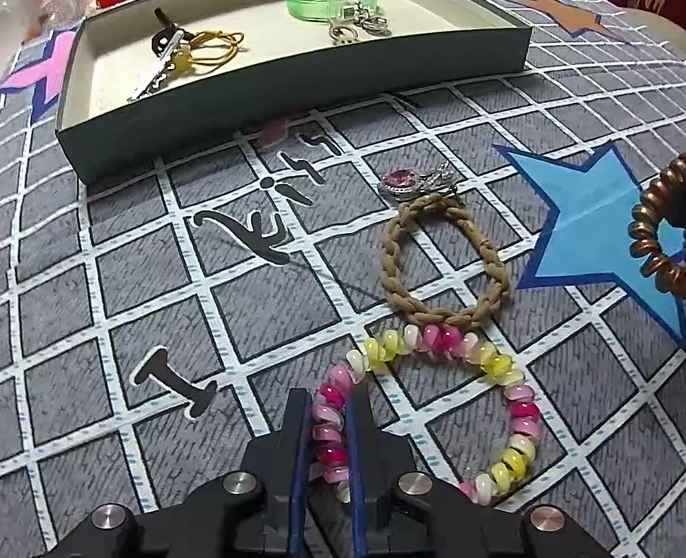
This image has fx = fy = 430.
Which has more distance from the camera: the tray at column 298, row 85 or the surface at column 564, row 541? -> tray at column 298, row 85
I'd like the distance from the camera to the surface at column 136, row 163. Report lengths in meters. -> 0.193
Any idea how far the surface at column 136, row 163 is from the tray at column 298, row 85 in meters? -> 0.092
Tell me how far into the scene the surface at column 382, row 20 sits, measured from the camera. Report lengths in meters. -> 0.272
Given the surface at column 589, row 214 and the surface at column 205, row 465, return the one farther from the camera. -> surface at column 589, row 214
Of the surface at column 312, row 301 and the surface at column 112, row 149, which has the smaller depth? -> surface at column 312, row 301
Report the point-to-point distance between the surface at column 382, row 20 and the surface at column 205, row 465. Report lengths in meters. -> 0.301
